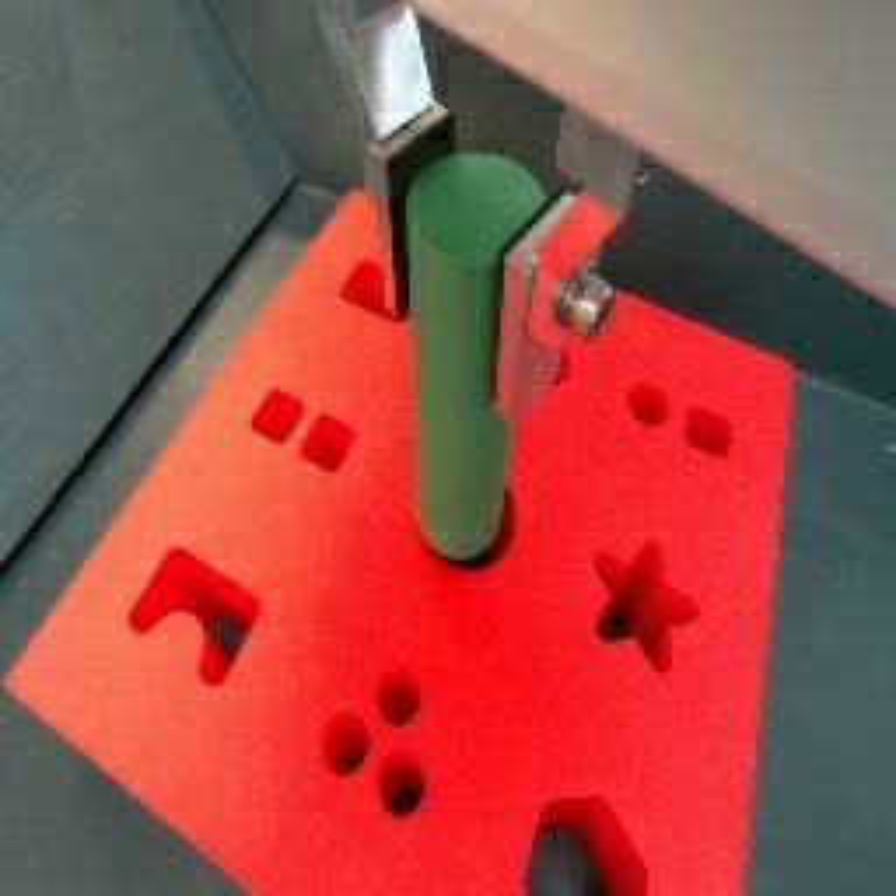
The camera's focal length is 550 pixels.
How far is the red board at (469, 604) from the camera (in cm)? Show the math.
Actual size ≈ 22.8 cm
Endpoints: (145, 480), (756, 715)
Size in the image = √((756 − 145)² + (715 − 480)²) = 655 px
Depth = focal length × actual size ÷ size in the image = 550 × 22.8 ÷ 655 = 19.1 cm
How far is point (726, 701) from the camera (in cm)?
17.7
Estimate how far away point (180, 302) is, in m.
0.315
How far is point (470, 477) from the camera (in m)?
0.161
